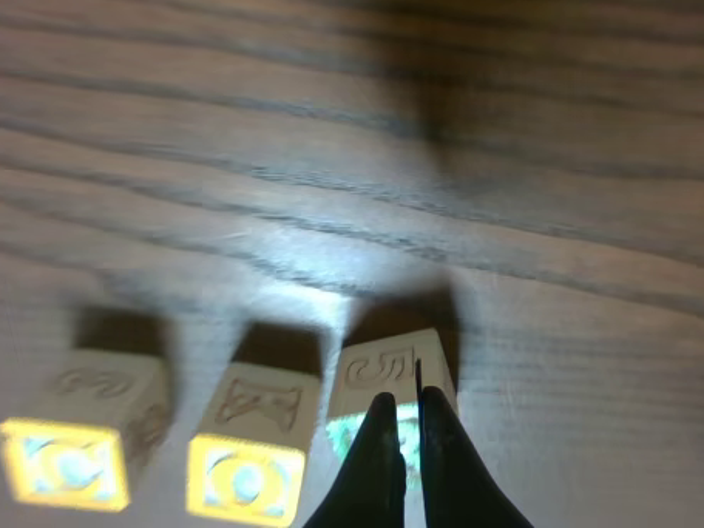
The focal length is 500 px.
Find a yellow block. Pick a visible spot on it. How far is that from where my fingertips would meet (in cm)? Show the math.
Where the fingertips would meet: pixel (394, 431), depth ~ 9.5 cm
Yellow block: pixel (243, 473), depth ~ 13.1 cm
Ahead = object depth - fingertip depth = 13.1 - 9.5 = 3.6 cm
Right of the fingertips ~ -4.0 cm
Down from the fingertips ~ 2.5 cm
Total distance = sqrt(ahead**2 + right**2 + down**2) = sqrt(3.6**2 + (-4.0)**2 + 2.5**2) = 5.9 cm
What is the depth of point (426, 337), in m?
0.14
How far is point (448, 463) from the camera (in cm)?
6.6
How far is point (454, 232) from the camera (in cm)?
13.3
